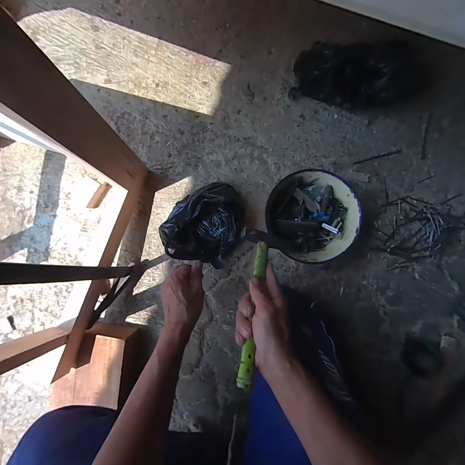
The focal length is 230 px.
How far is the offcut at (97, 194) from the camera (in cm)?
56.5
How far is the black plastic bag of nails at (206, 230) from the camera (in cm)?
51.6
